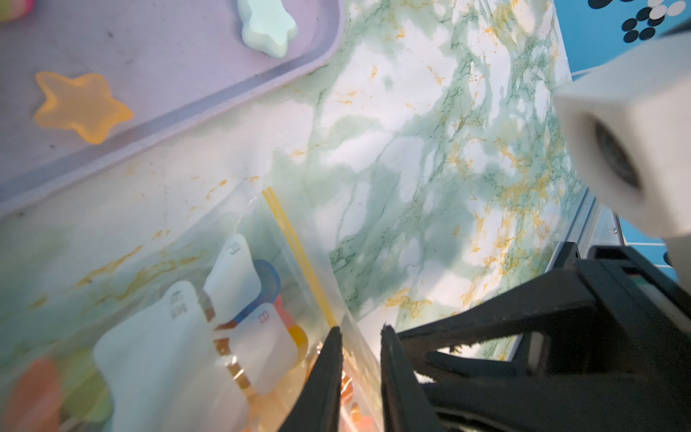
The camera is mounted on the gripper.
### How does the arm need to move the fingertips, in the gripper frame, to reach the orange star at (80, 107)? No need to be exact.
left: 9 cm, up: 8 cm, forward: 2 cm

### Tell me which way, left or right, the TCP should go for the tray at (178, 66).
left

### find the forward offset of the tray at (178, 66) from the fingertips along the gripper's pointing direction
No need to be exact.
4 cm

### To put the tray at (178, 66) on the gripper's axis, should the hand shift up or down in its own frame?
up

